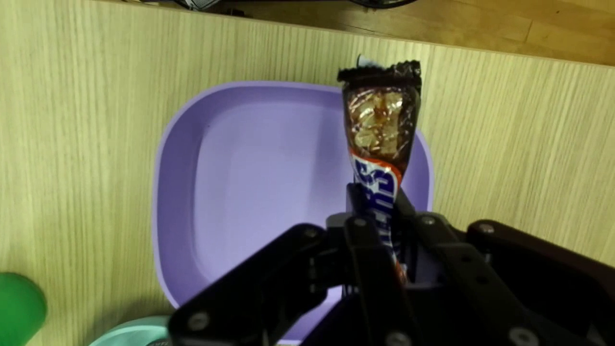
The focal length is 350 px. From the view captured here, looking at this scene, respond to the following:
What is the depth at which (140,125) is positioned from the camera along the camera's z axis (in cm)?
24.7

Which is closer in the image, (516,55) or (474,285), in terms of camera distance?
(474,285)

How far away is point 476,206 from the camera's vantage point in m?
0.271

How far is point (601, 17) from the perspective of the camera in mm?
943

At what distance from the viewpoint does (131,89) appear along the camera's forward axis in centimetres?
24.1

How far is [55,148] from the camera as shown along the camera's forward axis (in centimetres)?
24.8

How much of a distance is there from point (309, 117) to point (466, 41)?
86.6 centimetres

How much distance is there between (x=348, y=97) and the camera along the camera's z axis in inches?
5.67

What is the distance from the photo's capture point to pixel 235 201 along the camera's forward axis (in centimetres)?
26.1

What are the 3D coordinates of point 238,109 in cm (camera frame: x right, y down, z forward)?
(-5.1, -4.1, 24.4)

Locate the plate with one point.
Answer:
(259, 178)

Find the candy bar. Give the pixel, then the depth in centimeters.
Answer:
[380,120], 14.3 centimeters

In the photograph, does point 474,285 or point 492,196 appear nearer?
point 474,285

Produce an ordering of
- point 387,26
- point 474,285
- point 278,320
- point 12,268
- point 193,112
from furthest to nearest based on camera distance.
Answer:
point 387,26 → point 12,268 → point 193,112 → point 278,320 → point 474,285

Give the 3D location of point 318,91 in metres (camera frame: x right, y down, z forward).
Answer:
(0.005, -0.048, 0.216)

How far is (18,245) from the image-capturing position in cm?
26.4

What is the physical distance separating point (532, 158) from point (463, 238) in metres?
0.182

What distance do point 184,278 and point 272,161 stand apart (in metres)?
0.108

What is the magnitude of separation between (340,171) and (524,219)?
15.1cm

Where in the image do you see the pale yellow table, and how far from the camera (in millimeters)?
(87, 143), 248 millimeters
